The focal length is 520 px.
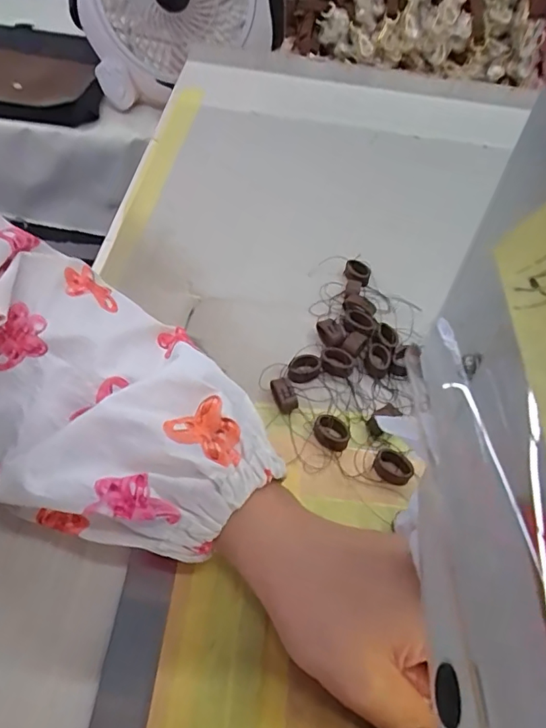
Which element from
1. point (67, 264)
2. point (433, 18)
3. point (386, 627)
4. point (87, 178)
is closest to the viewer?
point (386, 627)

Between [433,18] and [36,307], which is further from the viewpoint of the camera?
[433,18]

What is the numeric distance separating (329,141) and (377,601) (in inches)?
20.35

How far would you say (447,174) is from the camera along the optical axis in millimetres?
555

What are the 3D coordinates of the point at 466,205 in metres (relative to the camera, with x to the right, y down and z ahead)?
(0.218, -0.178, 0.584)

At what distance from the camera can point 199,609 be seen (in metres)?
0.229

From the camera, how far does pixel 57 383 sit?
0.737ft

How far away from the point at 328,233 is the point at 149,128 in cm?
27.4

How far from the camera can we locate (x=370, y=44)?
2.611 feet

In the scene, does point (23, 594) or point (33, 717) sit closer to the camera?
point (33, 717)

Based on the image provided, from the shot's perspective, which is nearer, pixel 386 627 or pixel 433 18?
pixel 386 627

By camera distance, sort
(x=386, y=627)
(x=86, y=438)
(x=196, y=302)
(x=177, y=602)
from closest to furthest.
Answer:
(x=386, y=627) < (x=86, y=438) < (x=177, y=602) < (x=196, y=302)

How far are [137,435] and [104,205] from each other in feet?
1.928

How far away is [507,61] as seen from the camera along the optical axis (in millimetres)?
816

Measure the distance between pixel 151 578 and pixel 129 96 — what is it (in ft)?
2.009

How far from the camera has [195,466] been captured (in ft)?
0.660

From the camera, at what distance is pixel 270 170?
0.670m

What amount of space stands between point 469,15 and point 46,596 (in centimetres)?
91.1

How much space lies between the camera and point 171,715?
20.4 centimetres

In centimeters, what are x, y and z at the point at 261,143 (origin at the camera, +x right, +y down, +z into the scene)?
(-1.4, -27.1, 63.6)

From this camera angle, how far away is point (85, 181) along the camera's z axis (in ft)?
2.267

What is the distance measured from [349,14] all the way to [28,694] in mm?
921

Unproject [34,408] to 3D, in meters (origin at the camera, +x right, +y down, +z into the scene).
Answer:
(-0.103, 0.019, 0.224)
